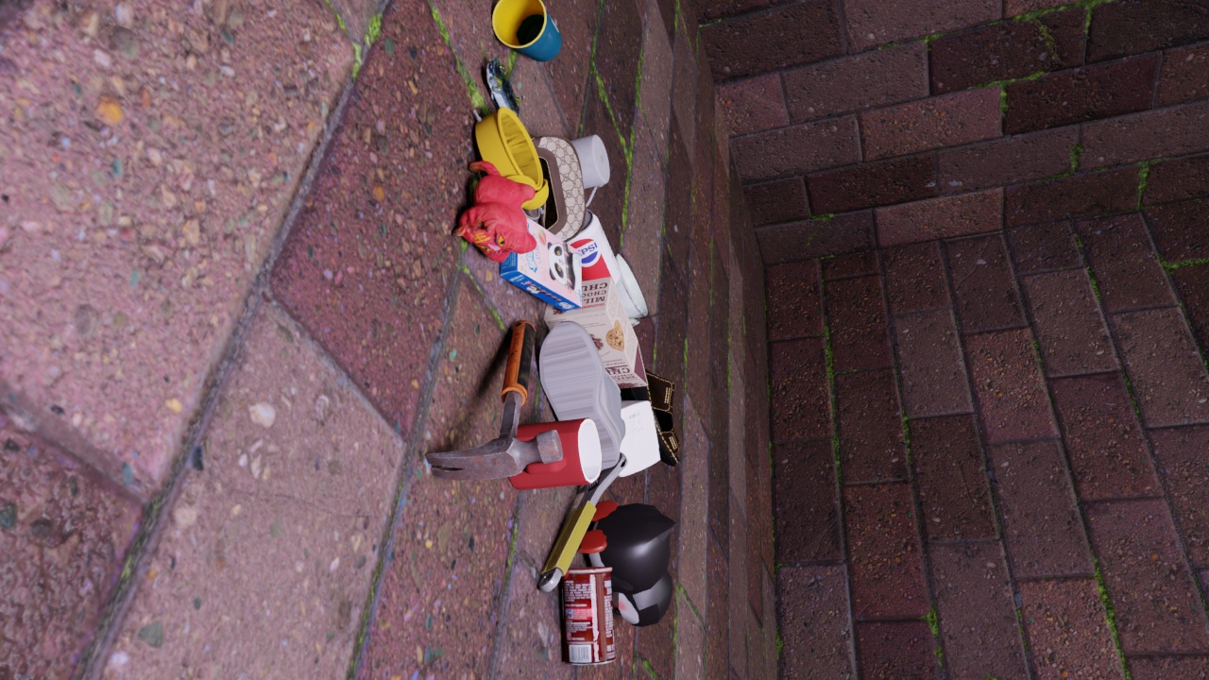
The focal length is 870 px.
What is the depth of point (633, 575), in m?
1.227
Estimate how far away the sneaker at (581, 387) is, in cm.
124.3
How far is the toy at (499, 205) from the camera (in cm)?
103.3
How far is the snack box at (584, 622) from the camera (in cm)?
116.1
